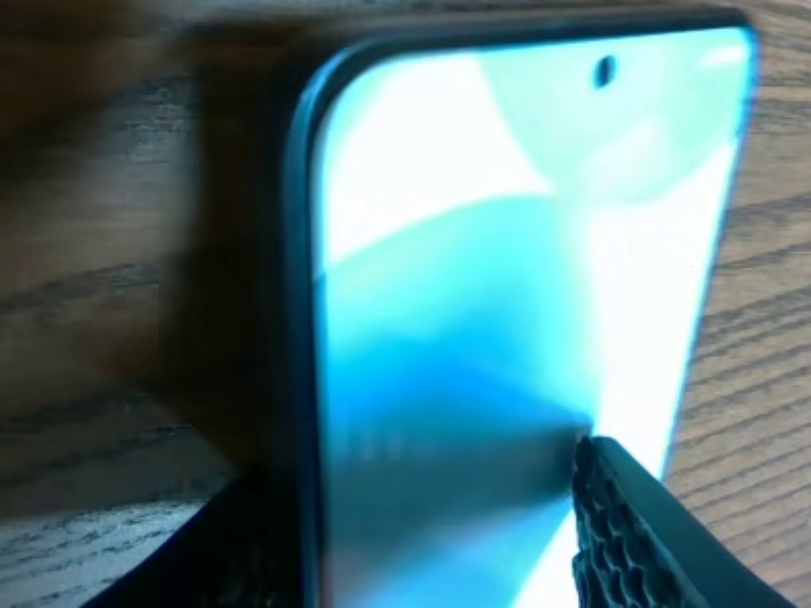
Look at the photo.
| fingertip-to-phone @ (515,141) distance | 5 cm |
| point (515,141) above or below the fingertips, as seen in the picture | above |
